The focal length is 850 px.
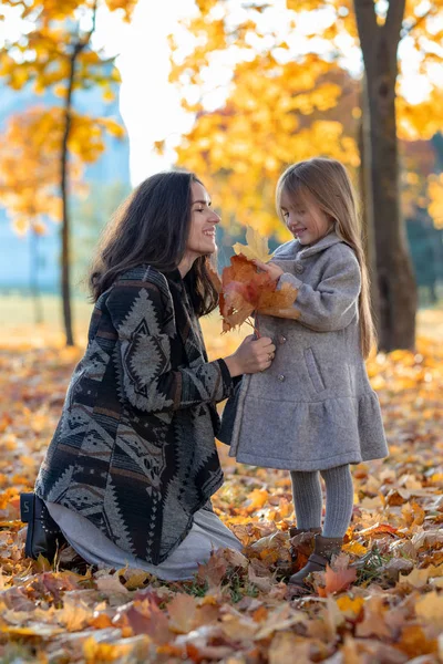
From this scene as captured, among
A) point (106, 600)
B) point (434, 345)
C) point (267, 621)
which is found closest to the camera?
point (267, 621)

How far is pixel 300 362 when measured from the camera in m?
3.12

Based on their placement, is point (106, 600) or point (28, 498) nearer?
point (106, 600)

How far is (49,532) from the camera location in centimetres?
315

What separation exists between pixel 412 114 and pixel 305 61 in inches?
62.4

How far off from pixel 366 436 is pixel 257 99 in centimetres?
981

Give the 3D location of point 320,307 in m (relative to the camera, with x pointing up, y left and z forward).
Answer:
(0.09, -0.35, 2.99)

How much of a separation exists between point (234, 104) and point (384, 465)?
929cm

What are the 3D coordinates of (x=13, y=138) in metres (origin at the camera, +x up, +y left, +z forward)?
(4.10, 4.40, 18.05)

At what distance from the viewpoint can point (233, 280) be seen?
10.1 ft

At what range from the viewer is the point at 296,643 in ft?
6.72

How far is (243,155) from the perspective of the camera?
13.2m

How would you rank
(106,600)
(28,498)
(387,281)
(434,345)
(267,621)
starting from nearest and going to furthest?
(267,621), (106,600), (28,498), (387,281), (434,345)

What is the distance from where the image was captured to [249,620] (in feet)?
7.33

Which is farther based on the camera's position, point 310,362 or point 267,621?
point 310,362

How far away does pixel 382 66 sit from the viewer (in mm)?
8859

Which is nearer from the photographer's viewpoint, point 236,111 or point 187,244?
point 187,244

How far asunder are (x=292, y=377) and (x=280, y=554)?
685 mm

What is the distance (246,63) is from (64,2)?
3.11 m

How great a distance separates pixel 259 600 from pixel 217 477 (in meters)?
0.67

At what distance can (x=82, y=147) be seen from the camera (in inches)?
460

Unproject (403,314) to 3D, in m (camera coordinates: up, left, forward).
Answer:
(0.19, -2.02, 9.43)

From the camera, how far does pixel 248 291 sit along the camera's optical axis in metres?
3.05
